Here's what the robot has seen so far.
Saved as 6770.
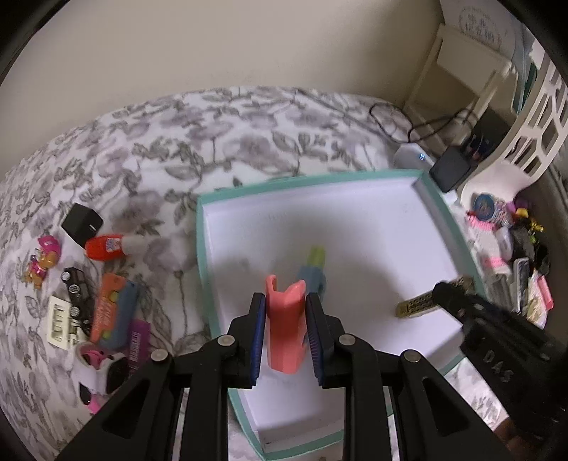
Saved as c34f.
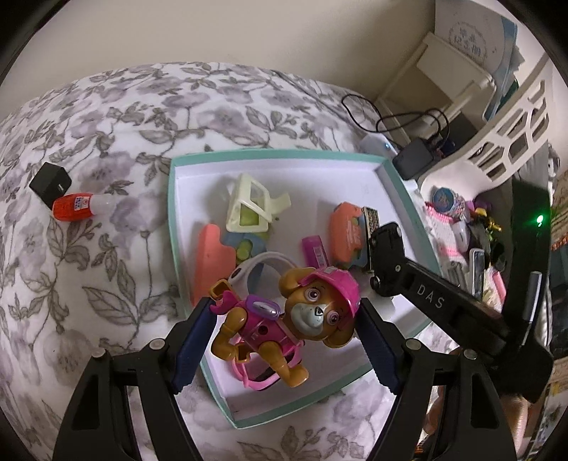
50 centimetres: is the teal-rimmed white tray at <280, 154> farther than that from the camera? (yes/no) No.
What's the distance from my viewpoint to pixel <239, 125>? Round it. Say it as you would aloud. Twenty-five centimetres.
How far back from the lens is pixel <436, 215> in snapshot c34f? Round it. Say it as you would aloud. Thirty-six centimetres.
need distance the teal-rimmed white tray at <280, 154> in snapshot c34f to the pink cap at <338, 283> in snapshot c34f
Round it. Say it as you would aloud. Seventeen centimetres.
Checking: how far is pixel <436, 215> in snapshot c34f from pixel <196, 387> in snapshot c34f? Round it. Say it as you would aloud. Forty-eight centimetres.
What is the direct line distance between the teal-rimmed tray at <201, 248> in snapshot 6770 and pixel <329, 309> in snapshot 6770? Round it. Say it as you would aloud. Twelve centimetres.
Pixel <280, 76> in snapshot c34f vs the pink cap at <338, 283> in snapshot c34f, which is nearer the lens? The pink cap at <338, 283> in snapshot c34f.
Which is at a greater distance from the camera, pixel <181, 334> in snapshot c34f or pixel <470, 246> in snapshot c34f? Pixel <470, 246> in snapshot c34f.
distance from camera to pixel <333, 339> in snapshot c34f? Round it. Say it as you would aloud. Ten centimetres.
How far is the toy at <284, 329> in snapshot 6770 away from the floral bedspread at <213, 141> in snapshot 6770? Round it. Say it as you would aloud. Twenty-six centimetres.
